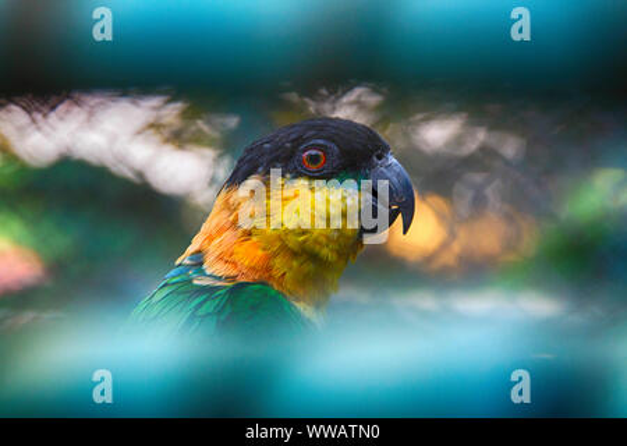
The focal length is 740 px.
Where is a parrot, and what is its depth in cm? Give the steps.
Location: (280, 251)
Edges: (169, 335), (381, 137)
Size in the image = √((381 - 169)² + (335 - 137)²) = 290 px
True size ≈ 8.8 cm
Depth = focal length × true size / size in the image = 740 × 8.8 / 290 = 22.5 cm
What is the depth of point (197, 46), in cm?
22.8
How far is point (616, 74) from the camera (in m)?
0.224
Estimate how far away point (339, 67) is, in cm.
22.8
